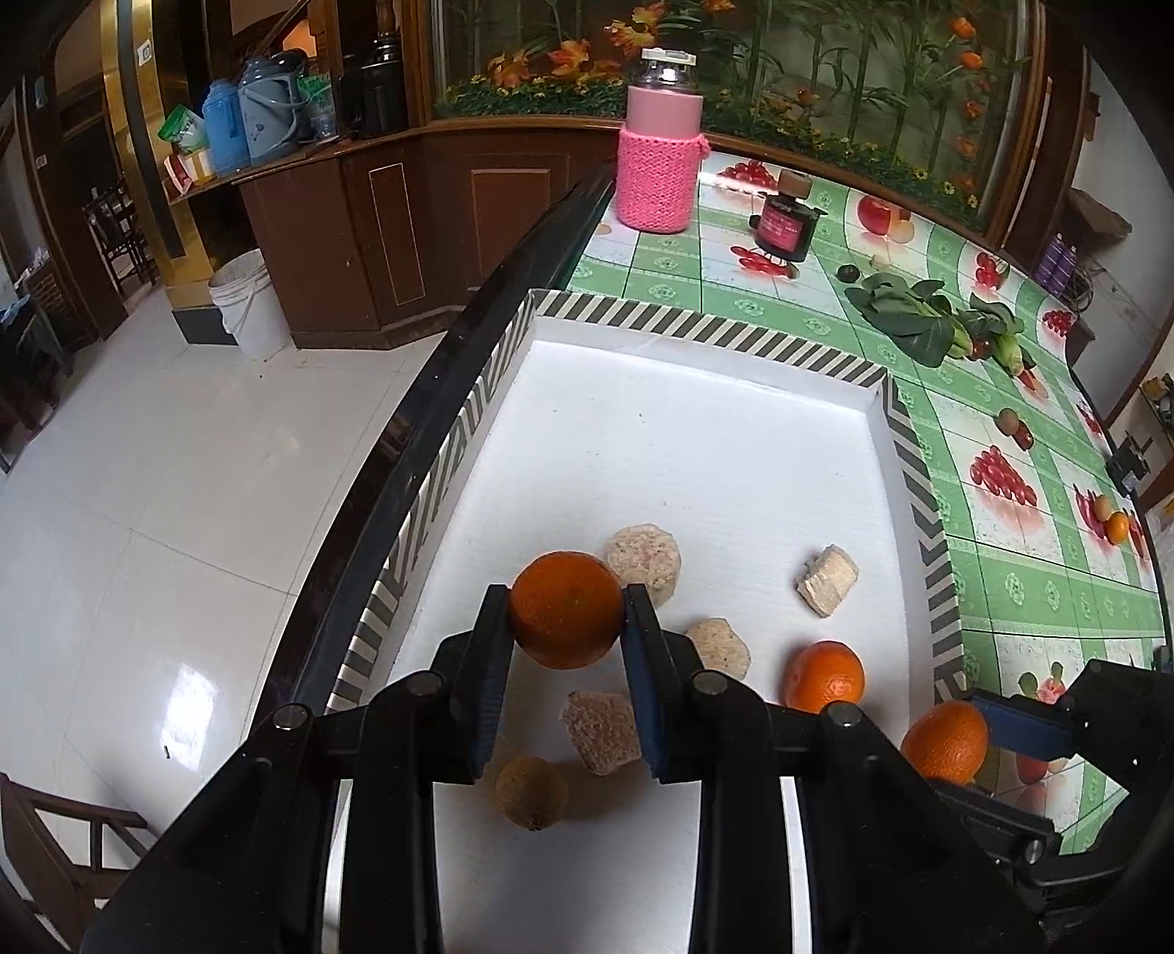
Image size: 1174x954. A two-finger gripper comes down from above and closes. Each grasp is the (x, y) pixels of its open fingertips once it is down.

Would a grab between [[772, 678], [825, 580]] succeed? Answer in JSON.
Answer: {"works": false, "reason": "finger_hits_object"}

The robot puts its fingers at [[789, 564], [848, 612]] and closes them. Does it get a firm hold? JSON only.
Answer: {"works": true}

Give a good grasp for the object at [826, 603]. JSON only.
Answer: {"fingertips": [[787, 558], [852, 615]]}

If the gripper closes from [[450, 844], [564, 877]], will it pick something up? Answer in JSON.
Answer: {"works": false, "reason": "misses"}

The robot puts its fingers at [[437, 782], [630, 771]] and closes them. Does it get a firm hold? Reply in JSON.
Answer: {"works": true}

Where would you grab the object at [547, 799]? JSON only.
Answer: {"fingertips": [[475, 756], [593, 823]]}

